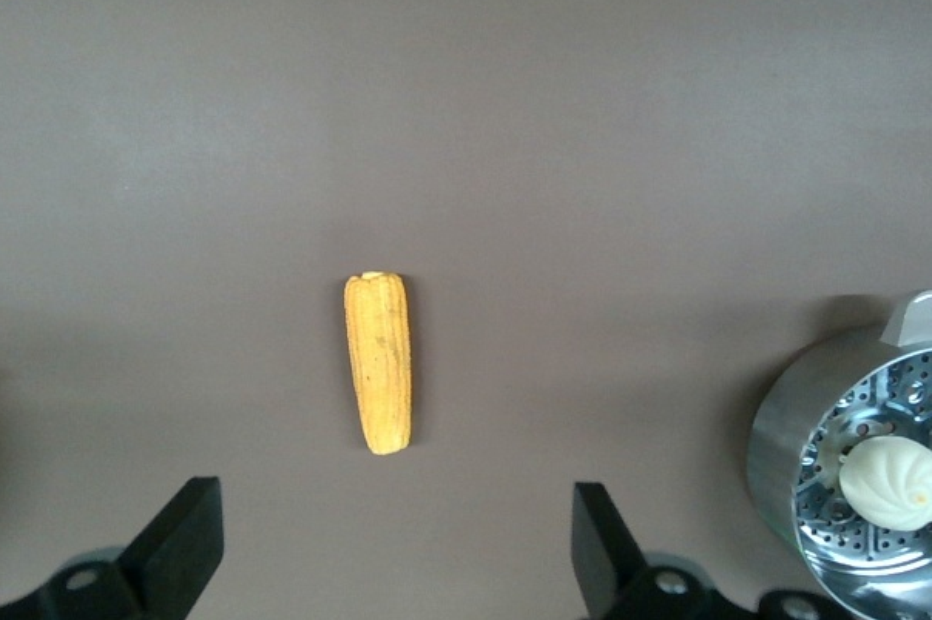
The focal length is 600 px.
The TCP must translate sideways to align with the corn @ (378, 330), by 37 mm left.
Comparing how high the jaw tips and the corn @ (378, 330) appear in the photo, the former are lower.
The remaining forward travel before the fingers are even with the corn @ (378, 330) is 320 mm.
